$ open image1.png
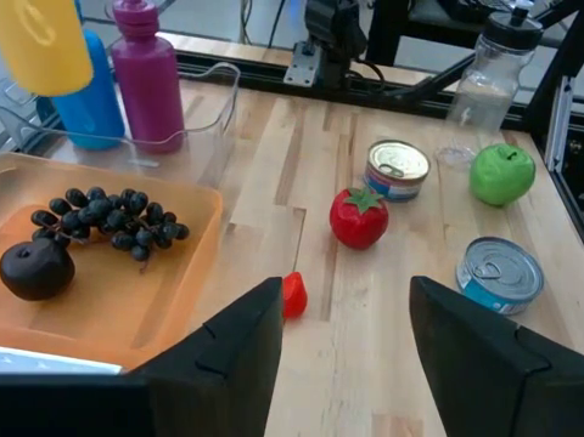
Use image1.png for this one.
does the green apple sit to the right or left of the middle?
right
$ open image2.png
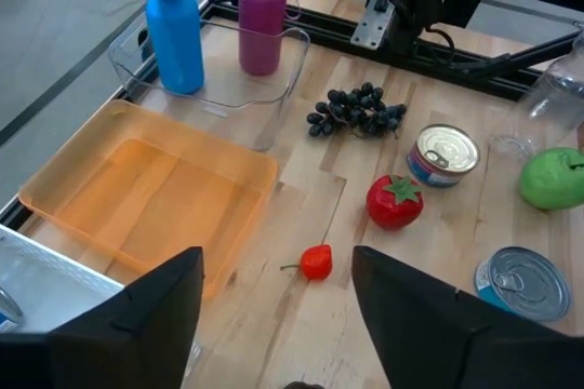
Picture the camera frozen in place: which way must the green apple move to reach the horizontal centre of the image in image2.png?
left
